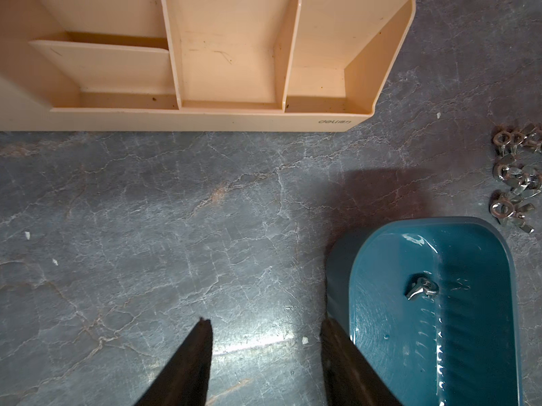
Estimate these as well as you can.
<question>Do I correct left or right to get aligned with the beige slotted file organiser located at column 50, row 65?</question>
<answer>left</answer>
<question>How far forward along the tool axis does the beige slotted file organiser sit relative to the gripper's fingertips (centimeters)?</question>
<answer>10.8</answer>
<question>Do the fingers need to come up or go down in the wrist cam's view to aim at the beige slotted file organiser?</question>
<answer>up</answer>
